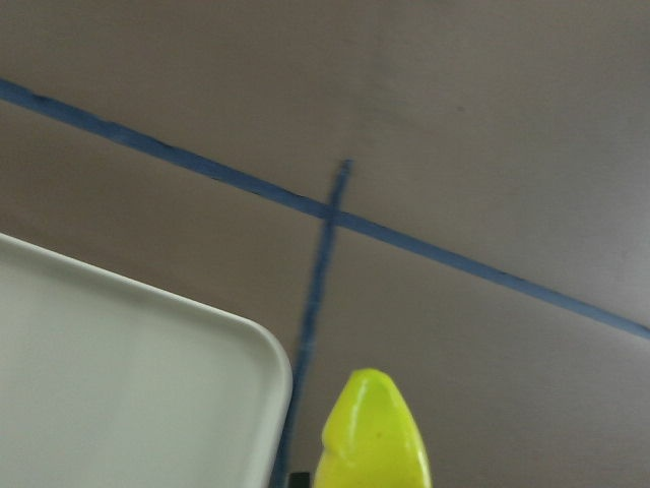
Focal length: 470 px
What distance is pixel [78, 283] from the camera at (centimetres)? 23.5 centimetres
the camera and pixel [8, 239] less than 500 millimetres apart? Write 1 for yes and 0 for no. 1
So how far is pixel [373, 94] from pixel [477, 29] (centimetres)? 10.1 centimetres
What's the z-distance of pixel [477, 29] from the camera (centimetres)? 33.3 centimetres
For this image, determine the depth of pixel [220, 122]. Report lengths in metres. 0.269 metres
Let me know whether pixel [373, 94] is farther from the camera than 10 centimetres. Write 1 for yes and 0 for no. 1
